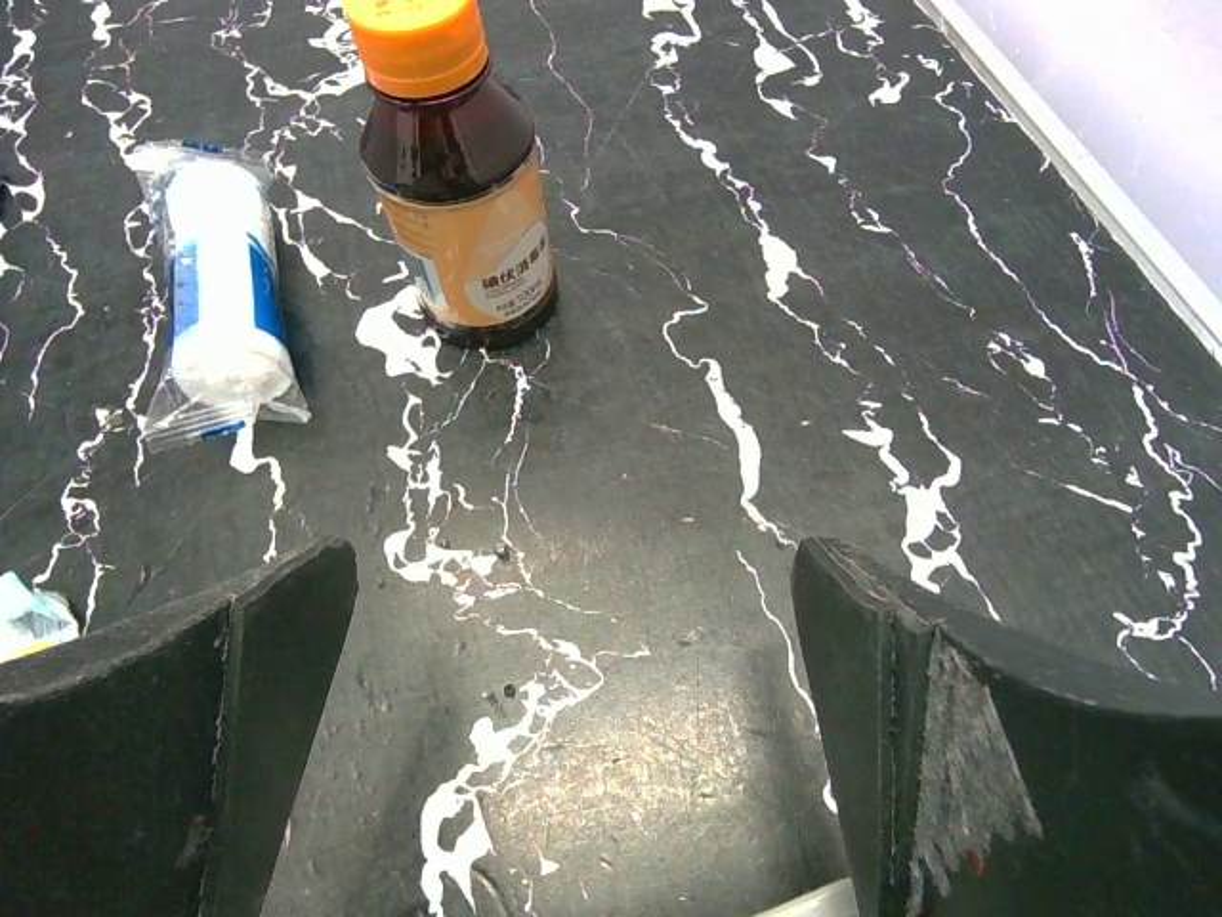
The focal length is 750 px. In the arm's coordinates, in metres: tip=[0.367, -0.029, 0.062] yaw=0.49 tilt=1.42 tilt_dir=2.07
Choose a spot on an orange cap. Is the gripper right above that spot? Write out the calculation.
Orange cap: at (422, 48)
Where the gripper would land: (590, 630)
Error right in the picture ~ -0.028 m
Error up in the picture ~ 0.096 m
Picture right, in the arm's axes = (cos(yaw), sin(yaw)) = (cos(0.49), sin(0.49)) = (0.882, 0.471)
Picture up, in the arm's axes = (-sin(yaw), cos(yaw)) = (-0.471, 0.882)
Move = error right * picture right + error up * picture up = -0.028 * (0.882, 0.471) + 0.096 * (-0.471, 0.882) = (-0.070, 0.071) m
New position = tip + move = (0.367, -0.029) + (-0.070, 0.071) = (0.297, 0.042) m
Distance to move = sqrt((-0.070)**2 + 0.071**2) = 0.100 m
Lined up (within 0.02 m)? 0.100 >= 0.02, so no
